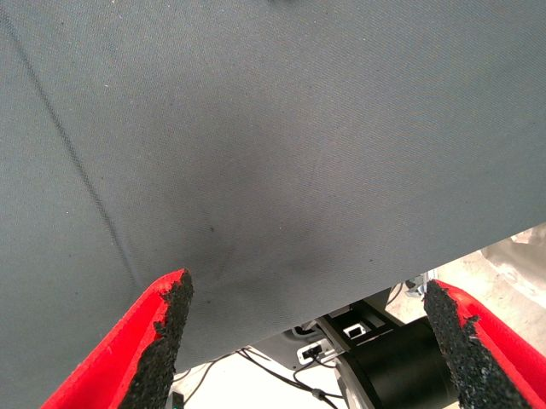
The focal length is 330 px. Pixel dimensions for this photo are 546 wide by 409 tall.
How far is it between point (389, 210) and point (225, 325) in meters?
0.125

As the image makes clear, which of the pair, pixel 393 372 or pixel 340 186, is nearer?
pixel 340 186

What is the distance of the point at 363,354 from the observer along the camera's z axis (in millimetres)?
462

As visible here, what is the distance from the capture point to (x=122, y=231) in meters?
0.171

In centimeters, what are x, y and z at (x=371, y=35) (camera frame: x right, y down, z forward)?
(5.0, -9.2, 17.6)

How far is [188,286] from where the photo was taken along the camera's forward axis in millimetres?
95

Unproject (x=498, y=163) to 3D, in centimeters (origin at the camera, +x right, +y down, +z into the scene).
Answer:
(14.8, -3.0, 22.1)

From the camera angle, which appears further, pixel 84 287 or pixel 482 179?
pixel 482 179

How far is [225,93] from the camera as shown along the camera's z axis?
165 millimetres

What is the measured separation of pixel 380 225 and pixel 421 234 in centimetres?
3.2

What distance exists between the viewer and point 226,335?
204 millimetres

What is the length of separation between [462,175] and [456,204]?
0.019m

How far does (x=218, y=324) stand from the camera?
7.91 inches

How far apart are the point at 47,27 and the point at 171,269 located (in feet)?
0.411

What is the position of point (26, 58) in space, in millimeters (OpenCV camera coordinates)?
(-107, -64, 140)

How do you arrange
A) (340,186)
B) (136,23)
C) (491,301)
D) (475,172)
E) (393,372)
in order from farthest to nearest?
(491,301), (393,372), (475,172), (340,186), (136,23)

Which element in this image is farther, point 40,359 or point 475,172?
point 475,172

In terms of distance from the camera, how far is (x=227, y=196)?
0.592 feet

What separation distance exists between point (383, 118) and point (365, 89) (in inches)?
0.80

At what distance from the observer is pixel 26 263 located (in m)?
0.163

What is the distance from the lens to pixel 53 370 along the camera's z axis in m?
0.181

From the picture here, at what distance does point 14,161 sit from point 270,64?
128mm

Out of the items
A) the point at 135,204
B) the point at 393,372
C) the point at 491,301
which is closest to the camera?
the point at 135,204
